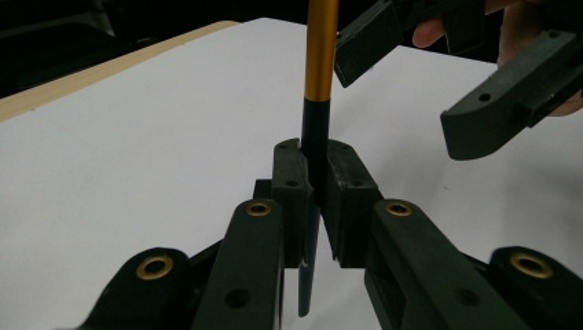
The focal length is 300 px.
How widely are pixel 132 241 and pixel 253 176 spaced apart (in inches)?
3.69

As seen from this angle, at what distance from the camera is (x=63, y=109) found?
30.2 centimetres

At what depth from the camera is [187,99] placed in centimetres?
32.0

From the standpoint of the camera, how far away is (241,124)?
287mm

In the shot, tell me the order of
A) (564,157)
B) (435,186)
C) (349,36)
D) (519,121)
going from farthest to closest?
(564,157)
(435,186)
(349,36)
(519,121)

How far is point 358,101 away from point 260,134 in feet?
0.395

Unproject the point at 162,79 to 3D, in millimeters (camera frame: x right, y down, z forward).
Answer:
(-154, -103, 355)

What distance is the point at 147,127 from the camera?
28.2 centimetres

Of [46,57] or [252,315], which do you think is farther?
[46,57]

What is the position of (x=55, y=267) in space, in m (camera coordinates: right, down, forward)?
(-0.139, 0.060, 0.174)

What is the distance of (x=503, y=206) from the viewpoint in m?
0.216

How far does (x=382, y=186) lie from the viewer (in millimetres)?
230

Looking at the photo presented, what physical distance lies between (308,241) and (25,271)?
0.177m

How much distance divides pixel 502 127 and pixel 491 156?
0.659 feet

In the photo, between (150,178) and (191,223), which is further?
(150,178)

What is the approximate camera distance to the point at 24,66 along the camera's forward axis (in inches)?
34.79

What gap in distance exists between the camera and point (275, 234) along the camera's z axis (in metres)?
0.065

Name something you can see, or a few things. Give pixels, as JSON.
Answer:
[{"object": "upright pencil", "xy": [319, 62]}]
